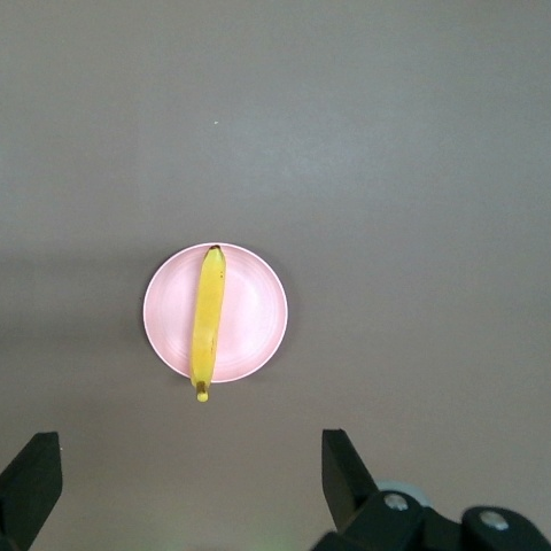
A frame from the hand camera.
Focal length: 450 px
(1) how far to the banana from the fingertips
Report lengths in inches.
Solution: 17.1 inches.
